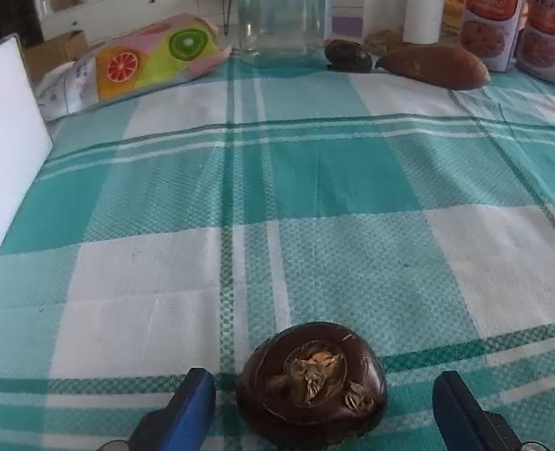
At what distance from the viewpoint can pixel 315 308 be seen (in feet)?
0.47

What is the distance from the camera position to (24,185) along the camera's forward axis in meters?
0.22

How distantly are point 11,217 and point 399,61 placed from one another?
319mm

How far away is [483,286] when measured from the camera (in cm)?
14.5

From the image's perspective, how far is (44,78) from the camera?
363mm

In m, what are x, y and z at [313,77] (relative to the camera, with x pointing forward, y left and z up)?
(0.303, -0.028, 0.127)

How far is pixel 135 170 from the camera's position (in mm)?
221

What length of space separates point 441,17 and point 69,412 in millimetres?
424

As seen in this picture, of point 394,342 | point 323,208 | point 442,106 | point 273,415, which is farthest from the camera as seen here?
point 442,106

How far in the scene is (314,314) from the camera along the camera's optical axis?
14.2 cm

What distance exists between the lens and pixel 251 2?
305mm

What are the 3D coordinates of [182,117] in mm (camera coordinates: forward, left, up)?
(266, 71, 81)

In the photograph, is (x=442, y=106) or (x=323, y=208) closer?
(x=323, y=208)

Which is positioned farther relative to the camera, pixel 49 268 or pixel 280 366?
pixel 49 268

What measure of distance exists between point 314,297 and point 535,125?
25.3cm

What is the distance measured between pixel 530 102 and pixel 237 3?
0.29m

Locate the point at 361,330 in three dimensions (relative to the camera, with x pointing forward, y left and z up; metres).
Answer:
(0.135, -0.032, -0.039)

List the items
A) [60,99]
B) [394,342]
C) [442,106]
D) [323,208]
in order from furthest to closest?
[60,99] > [442,106] > [323,208] > [394,342]

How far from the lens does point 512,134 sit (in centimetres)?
23.9

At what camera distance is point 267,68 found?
1.065ft

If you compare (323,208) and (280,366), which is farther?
(323,208)

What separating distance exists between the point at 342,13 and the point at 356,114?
2487mm

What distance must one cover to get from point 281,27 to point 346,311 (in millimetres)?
285
